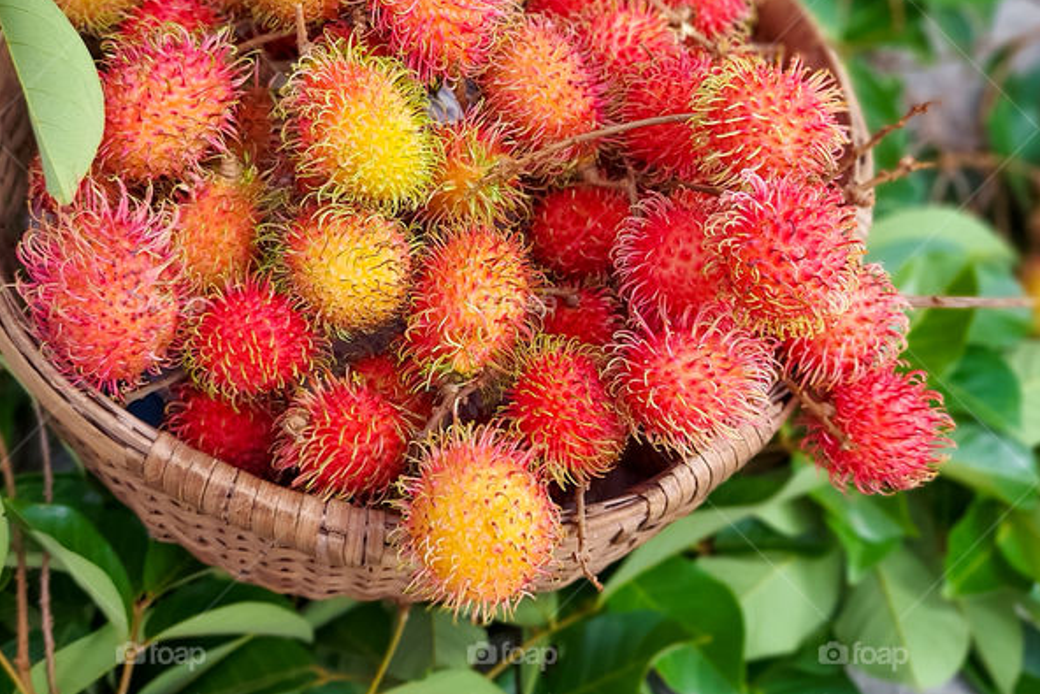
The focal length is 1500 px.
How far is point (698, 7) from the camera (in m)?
0.490
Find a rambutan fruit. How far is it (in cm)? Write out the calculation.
Location: (104, 287)
Edge pixels: (85, 181), (122, 389)
Size in the image = √((122 − 85)² + (389 − 181)²) = 211 px
Actual size ≈ 5.8 cm
Distance = focal length × actual size ÷ size in the image = 1500 × 5.8 ÷ 211 = 41.2 cm
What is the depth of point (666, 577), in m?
0.553
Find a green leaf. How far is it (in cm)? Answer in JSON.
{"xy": [50, 74], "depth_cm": 41.0}
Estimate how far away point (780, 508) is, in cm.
57.2
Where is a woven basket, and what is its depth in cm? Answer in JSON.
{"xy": [206, 484], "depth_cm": 40.8}
